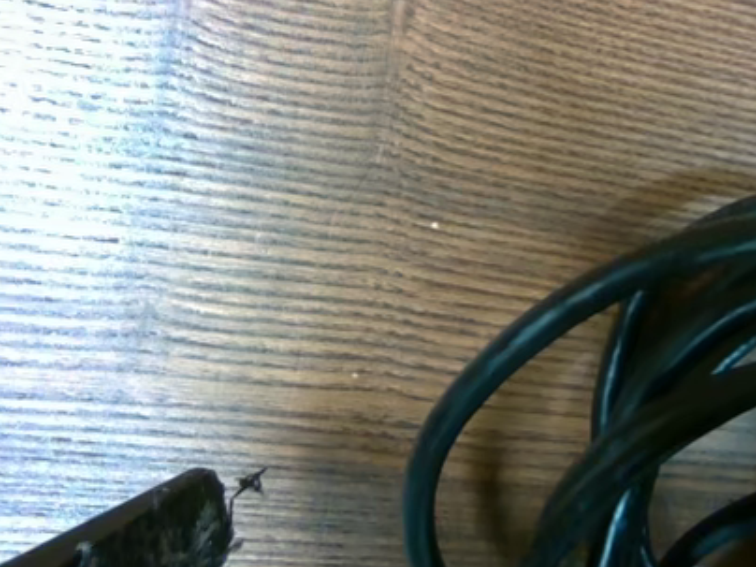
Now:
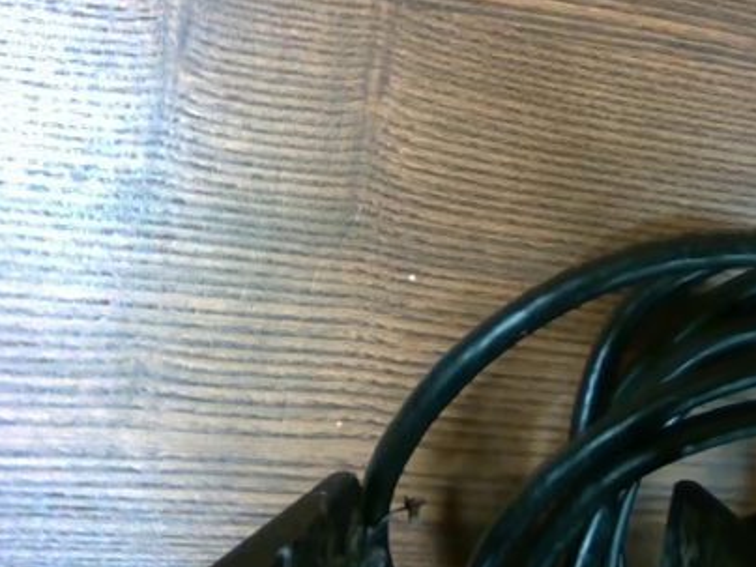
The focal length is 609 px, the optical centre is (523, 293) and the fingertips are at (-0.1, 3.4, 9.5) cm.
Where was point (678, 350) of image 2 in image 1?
[704, 310]
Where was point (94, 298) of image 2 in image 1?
[102, 236]
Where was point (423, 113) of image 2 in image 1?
[450, 50]
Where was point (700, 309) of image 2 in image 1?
[736, 265]
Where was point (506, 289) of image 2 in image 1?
[531, 239]
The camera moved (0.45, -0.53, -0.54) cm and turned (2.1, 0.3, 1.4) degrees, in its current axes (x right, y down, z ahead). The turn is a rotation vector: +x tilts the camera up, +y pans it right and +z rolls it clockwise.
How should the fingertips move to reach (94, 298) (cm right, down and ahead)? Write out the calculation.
In image 1: (102, 236)
Lens distortion: small
With the camera's turn undone = (102, 236) rotated by (-2.1, -0.3, -1.4) degrees = (97, 269)
Shift in y = 269 − 298 = -29 px
Pixels from centre = 269 − 293 = -24 px
Depth = (focal length × move down − pixels from centre × move ahead) ÷ shift = (609 × (-0.53) − (-24) × (-0.54)) ÷ (-29) = (-322.77 − 12.96) ÷ (-29) = -335.73 ÷ (-29) = 11.6 cm
Right of the camera = (x − centre x) × depth ÷ focal length = (94 − 523) × 11.6 ÷ 609 = -8.2 cm
Down from the camera = (y − centre y) × depth ÷ focal length = (298 − 293) × 11.6 ÷ 609 = 0.1 cm
From the fingertips = (right, down, depth) − fingertips = (-8.2, 0.1, 11.6) − (-0.1, 3.4, 9.5) = (-8.1, -3.3, 2.1) cm
Between the fingers? no
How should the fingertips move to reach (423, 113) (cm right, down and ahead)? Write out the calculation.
In image 1: (450, 50)
Lens distortion: small
With the camera's turn undone = (450, 50) rotated by (-2.1, -0.3, -1.4) degrees = (442, 77)
Shift in y = 77 − 113 = -36 px
Pixels from centre = 77 − 293 = -216 px
Depth = (focal length × move down − pixels from centre × move ahead) ÷ shift = (609 × (-0.53) − (-216) × (-0.54)) ÷ (-36) = (-322.77 − 116.64) ÷ (-36) = -439.41 ÷ (-36) = 12.2 cm
Right of the camera = (x − centre x) × depth ÷ focal length = (423 − 523) × 12.2 ÷ 609 = -2.0 cm
Down from the camera = (y − centre y) × depth ÷ focal length = (113 − 293) × 12.2 ÷ 609 = -3.6 cm
From the fingertips = (right, down, depth) − fingertips = (-2.0, -3.6, 12.2) − (-0.1, 3.4, 9.5) = (-1.9, -7.0, 2.7) cm
Between the fingers? no
